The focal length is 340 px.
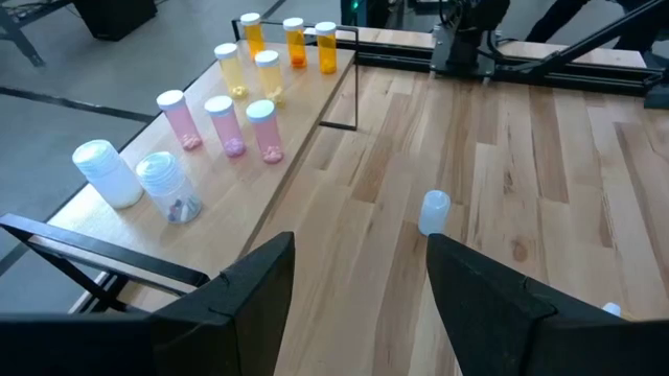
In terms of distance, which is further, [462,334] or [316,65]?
[316,65]

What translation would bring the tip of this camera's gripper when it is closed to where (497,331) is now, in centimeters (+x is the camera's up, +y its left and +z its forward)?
(-1.0, -2.3, -4.1)

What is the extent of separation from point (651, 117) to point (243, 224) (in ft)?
2.31

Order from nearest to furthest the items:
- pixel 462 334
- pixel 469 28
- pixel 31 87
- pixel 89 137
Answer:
1. pixel 462 334
2. pixel 469 28
3. pixel 89 137
4. pixel 31 87

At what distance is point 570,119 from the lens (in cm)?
59.2

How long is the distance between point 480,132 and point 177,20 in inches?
130.47

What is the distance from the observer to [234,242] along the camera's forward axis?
0.29 m

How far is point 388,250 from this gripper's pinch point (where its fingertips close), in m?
0.34

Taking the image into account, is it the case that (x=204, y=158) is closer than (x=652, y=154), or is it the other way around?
(x=204, y=158)

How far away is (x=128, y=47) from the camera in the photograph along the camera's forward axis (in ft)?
9.05

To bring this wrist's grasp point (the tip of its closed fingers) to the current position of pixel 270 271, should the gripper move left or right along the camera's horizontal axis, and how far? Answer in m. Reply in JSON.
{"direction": "left", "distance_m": 0.025}

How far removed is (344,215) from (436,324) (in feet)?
0.61

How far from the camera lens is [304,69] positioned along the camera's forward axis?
18.67 inches

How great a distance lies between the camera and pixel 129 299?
0.41 metres

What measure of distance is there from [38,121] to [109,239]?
255.7 cm

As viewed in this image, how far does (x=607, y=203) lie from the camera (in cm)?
47.0

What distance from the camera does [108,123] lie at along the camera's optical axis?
2.08 m

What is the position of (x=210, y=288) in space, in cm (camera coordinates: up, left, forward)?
(-2.0, 2.5, 6.8)

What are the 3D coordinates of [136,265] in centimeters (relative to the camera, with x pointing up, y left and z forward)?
(-5.5, 14.6, 24.5)

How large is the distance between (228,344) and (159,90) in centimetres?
265.0

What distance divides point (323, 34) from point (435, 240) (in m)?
0.39

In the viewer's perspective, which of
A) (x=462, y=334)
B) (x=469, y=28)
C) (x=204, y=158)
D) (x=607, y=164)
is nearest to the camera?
(x=462, y=334)

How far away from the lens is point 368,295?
1.327 ft

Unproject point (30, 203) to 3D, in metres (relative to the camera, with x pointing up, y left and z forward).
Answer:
(-0.063, 1.531, 1.676)

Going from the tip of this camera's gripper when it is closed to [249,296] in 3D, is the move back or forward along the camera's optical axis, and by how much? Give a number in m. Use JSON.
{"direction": "back", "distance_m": 0.045}

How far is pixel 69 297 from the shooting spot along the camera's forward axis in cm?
132.5

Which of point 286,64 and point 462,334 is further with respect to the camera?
point 286,64
